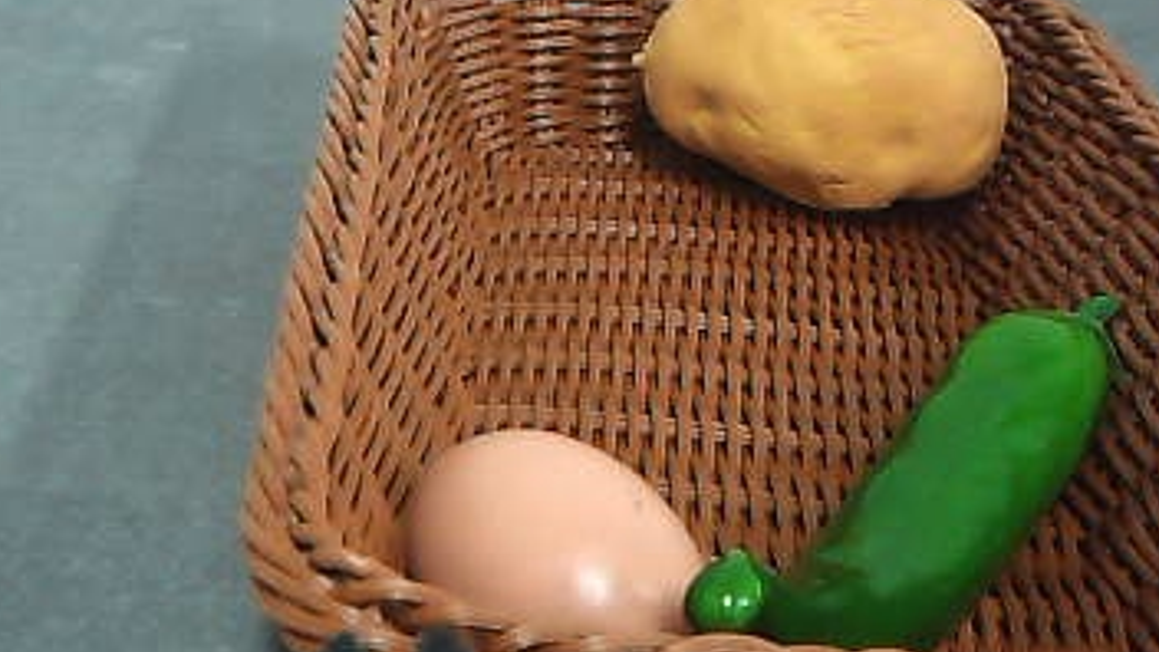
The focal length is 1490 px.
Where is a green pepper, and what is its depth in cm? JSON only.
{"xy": [946, 482], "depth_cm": 27.3}
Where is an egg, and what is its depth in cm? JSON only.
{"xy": [551, 535], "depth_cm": 24.1}
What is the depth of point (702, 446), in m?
0.322
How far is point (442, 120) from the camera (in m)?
0.394
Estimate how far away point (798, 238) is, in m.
0.396
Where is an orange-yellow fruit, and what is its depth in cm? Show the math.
Pixel: (828, 77)
Edges: (663, 13), (999, 148)
Span in the image = √((999 - 663)² + (148 - 13)²) = 362 px
Physical span ≈ 9.2 cm
Distance from the camera = focal length · physical span / span in the image = 1490 · 9.2 / 362 = 37.9 cm
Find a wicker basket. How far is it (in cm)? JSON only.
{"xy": [403, 186], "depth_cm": 32.8}
